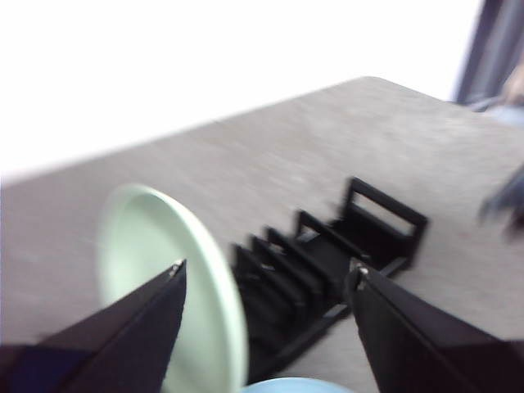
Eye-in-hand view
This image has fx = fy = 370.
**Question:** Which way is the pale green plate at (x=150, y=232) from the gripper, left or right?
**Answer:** left

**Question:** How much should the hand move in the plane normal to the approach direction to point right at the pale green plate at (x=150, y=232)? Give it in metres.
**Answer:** left 0.104 m, down 0.074 m

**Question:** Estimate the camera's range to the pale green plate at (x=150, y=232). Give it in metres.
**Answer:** about 0.330 m

